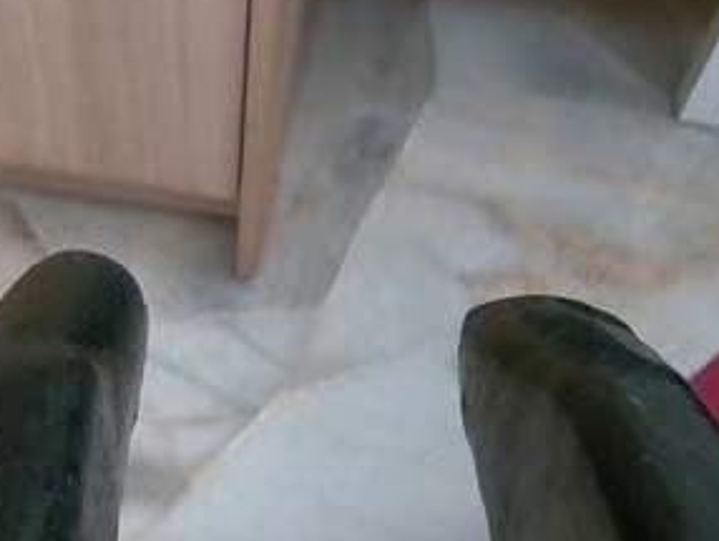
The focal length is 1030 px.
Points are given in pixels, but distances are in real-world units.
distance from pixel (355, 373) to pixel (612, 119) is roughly 37 cm
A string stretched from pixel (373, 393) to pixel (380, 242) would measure 14 cm.
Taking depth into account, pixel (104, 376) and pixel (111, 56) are 58 cm apart.
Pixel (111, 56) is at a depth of 62 cm.
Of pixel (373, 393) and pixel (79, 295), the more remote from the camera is pixel (373, 393).
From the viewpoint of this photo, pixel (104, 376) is 8 cm away.
